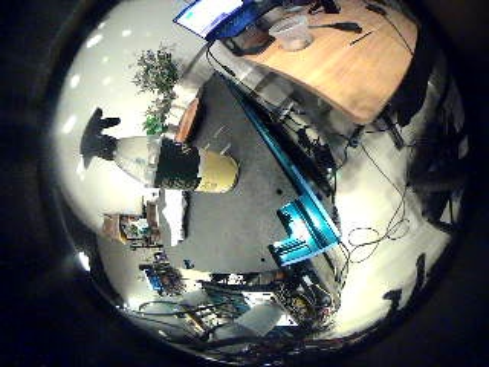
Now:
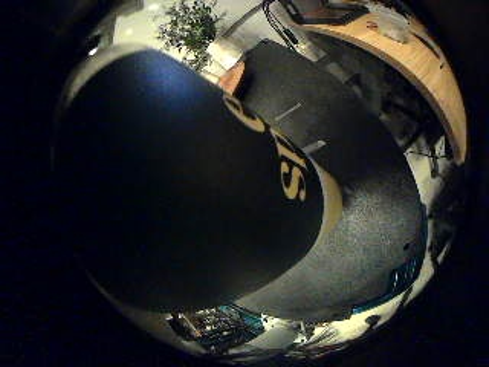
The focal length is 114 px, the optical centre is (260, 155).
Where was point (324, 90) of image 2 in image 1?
[233, 115]
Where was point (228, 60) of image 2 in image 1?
[189, 96]
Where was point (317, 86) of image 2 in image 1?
[231, 113]
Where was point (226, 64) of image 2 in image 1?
[188, 99]
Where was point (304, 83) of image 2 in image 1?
[226, 112]
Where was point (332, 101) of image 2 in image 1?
[235, 121]
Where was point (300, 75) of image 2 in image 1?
[225, 107]
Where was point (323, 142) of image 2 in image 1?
[230, 144]
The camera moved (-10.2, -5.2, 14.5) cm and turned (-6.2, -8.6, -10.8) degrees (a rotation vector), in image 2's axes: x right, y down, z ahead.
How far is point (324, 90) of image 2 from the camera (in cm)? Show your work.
In image 1: (233, 115)
Lens distortion: too large to triangulate
Depth by eye ≈ 14.4 cm
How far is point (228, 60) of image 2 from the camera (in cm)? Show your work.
In image 1: (189, 96)
Lens distortion: too large to triangulate
Depth by eye ≈ 34.1 cm
